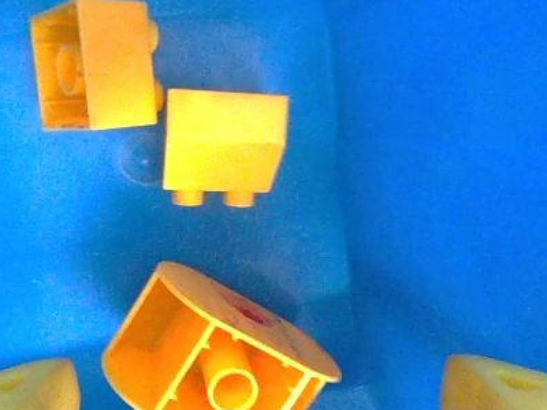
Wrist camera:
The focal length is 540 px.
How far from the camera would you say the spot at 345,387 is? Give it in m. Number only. 0.195
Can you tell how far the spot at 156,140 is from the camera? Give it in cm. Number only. 16.6
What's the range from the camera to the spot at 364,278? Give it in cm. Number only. 17.3
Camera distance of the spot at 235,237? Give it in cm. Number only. 17.7
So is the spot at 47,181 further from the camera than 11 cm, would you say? Yes.
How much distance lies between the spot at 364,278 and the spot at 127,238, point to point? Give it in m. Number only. 0.076
